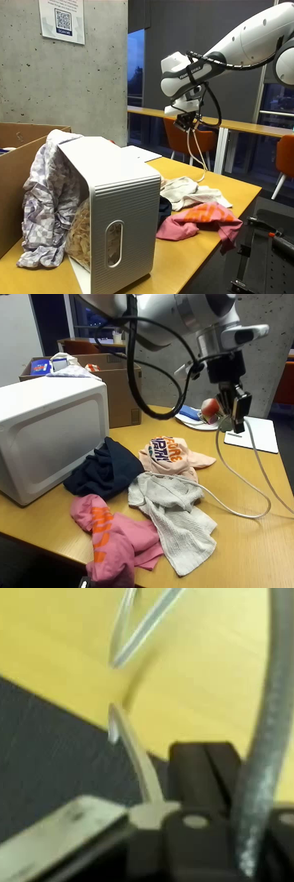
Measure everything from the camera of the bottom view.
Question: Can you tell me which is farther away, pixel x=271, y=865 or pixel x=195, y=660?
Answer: pixel x=195, y=660

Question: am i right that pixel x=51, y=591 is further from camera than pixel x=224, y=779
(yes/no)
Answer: yes

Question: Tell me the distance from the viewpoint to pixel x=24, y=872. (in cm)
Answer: 10.8

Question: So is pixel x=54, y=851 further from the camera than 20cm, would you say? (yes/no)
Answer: no

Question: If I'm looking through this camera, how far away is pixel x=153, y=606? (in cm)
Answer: 41.1

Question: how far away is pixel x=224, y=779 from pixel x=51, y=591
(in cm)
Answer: 29.8

